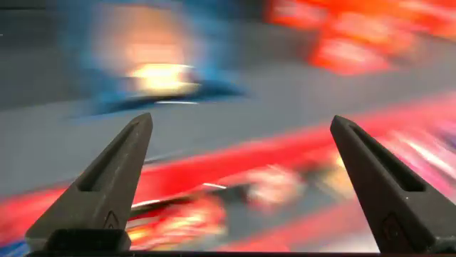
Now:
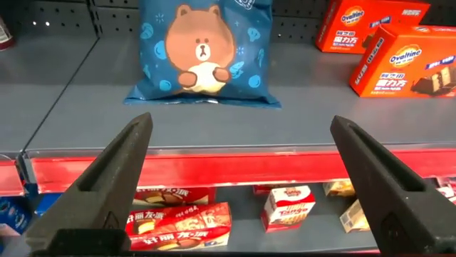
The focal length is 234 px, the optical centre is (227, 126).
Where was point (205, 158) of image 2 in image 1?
[185, 165]
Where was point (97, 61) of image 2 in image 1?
[49, 74]
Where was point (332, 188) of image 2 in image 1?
hidden
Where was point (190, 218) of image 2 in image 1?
[182, 217]
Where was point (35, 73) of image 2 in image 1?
out of view
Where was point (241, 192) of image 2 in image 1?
hidden
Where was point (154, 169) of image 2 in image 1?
hidden
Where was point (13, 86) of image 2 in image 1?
out of view
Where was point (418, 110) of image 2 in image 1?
[387, 79]
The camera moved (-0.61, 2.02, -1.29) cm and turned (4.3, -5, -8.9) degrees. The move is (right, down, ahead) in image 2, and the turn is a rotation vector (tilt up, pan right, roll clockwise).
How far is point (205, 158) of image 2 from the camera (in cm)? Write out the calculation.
In image 1: (185, 165)
Lens distortion: small
Without the rotation = (185, 165) rotated by (-4.3, 5, 8.9) degrees = (198, 177)
Disparity in y = 177 − 158 = 19 px
Pixels from centre = 177 − 126 = 51 px
Depth = (focal length × move down − pixels from centre × move ahead) / disparity = (234 × 2.02 − 51 × (-1.29)) / 19 = (472.68 − (-65.79)) / 19 = 538.47 / 19 = 28.3 cm
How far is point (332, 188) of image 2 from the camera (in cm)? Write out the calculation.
In image 1: hidden, so can't triangulate
Estimated depth ≈ 70.1 cm
